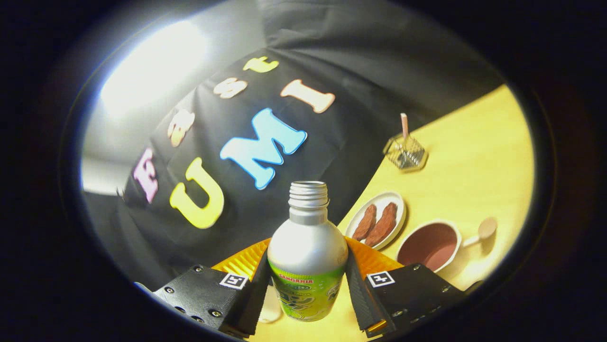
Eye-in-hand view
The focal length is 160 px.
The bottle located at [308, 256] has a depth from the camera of nine centimetres.
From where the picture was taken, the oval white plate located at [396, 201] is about thirty-six centimetres away.
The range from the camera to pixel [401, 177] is forty-four centimetres.
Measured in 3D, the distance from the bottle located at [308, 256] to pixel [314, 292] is four centimetres.
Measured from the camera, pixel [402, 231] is twenty-eight centimetres away.
